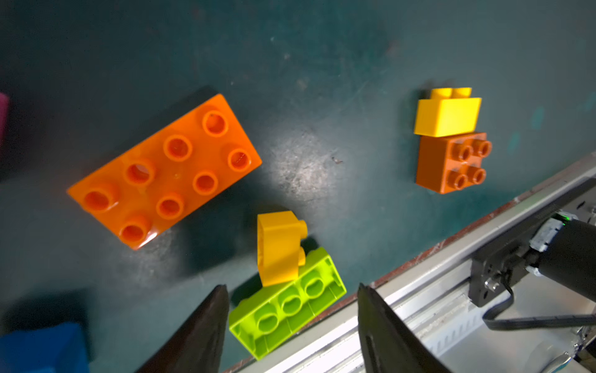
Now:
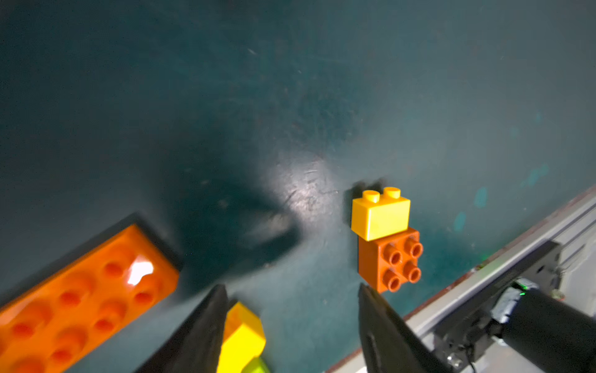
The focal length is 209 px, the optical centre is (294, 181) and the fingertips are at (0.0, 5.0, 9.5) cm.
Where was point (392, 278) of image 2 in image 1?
[459, 177]
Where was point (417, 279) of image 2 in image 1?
[481, 180]
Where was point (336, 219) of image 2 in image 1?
[399, 123]
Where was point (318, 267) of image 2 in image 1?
[379, 171]
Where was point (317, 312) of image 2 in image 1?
[375, 218]
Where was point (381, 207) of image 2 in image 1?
[454, 101]
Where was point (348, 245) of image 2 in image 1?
[408, 151]
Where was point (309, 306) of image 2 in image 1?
[369, 211]
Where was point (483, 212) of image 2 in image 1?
[535, 137]
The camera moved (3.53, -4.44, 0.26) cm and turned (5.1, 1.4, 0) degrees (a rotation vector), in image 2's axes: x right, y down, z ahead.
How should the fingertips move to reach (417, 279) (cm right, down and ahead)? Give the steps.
In image 1: (481, 180)
Lens distortion: small, but non-square pixels can throw off triangulation
Depth by eye ≈ 13.4 cm
Right of the camera ≈ 7.9 cm
Down from the camera ≈ 5.9 cm
Offset = (right, down, depth) - fingertips = (7.9, 5.9, 13.4) - (0.0, 5.0, 9.5) = (7.9, 0.9, 3.9) cm
If I closed now, would that point be between the fingertips? no
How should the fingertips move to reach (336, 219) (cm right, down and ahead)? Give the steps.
In image 1: (399, 123)
Lens distortion: small
Corrected for the turn = (399, 123) rotated by (-5.1, -1.4, 0) degrees = (391, 143)
Parallax in y = 143 - 219 = -76 px
Pixels from centre = 143 - 181 = -38 px
Depth = (focal length · move down - pixels from centre · move ahead) / parallax = (209 · (-4.44) - (-38) · 0.26) / (-76) = (-927.96 - (-9.88)) / (-76) = -918.08 / (-76) = 12.1 cm
Right of the camera = (x - centre x) · depth / focal length = (336 - 294) · 12.1 / 209 = 2.4 cm
Down from the camera = (y - centre y) · depth / focal length = (219 - 181) · 12.1 / 209 = 2.2 cm
Offset = (right, down, depth) - fingertips = (2.4, 2.2, 12.1) - (0.0, 5.0, 9.5) = (2.4, -2.8, 2.6) cm
If I closed now, would that point be between the fingertips? no
